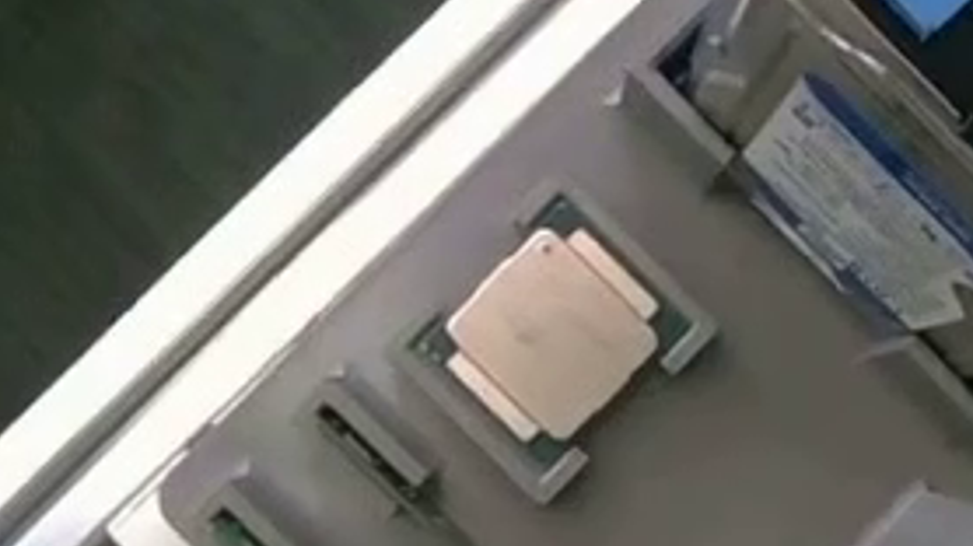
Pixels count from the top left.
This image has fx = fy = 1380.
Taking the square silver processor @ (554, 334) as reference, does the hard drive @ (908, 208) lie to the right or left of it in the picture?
right
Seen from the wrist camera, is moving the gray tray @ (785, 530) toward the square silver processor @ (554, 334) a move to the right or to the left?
left
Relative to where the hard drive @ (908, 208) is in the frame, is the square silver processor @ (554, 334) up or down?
down
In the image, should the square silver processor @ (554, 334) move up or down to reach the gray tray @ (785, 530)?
down
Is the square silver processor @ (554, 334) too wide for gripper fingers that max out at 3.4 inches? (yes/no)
no
